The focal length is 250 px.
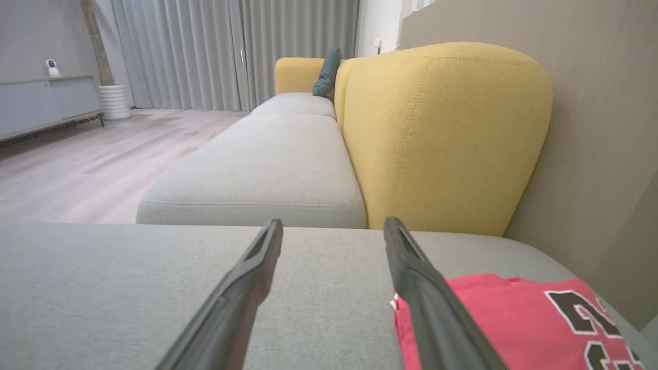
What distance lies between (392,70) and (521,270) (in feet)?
1.548

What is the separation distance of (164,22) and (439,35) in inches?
143.78

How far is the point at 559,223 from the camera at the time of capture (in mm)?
465

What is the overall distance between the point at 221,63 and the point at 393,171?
12.115ft

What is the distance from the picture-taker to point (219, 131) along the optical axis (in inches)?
98.65

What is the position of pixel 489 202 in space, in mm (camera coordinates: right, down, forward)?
(336, -6, 528)

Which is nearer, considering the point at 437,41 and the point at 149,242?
the point at 149,242

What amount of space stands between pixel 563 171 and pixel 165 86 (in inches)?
169.81

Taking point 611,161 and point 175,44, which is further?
point 175,44

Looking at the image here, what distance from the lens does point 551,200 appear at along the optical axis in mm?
480

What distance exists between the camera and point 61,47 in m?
2.333

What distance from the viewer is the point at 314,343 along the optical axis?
0.245 m

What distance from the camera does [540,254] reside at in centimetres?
43.7

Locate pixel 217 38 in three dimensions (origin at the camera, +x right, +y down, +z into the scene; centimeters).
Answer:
(-143.6, -214.3, 320.1)

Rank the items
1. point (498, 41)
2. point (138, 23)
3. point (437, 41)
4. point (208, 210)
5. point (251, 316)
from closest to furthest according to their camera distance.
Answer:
point (251, 316), point (208, 210), point (498, 41), point (437, 41), point (138, 23)

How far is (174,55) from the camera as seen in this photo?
3.260m

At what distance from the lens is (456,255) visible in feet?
1.305

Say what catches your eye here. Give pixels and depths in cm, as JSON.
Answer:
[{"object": "garment", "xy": [514, 319], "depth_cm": 21.4}, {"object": "teal pillow", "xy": [328, 72], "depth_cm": 220.7}, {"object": "yellow backrest", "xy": [441, 139], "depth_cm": 46.6}, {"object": "beige wall", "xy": [591, 128], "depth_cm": 40.7}]
